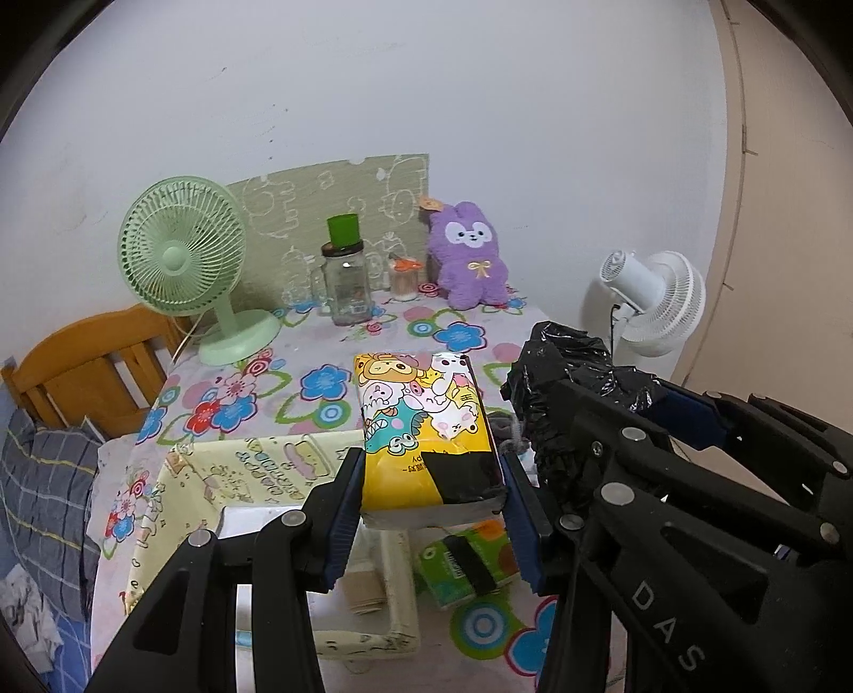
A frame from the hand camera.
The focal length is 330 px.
depth from camera for the yellow cartoon-printed tissue pack
In millimeters, please. Roughly is fine. Number only.
Answer: 99
To grasp the yellow cartoon-printed tissue pack, what opening width is needed, in millimeters? Roughly is fine. Number only.
Answer: 43
What depth would a depth sensor at the camera report for the green fan, in millimeters? Roughly is fine. Number only.
Answer: 317
